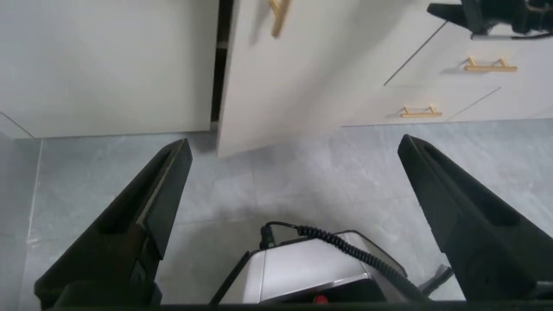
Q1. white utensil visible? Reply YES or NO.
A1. NO

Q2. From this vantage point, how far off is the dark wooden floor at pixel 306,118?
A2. not visible

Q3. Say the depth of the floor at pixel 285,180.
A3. about 34in

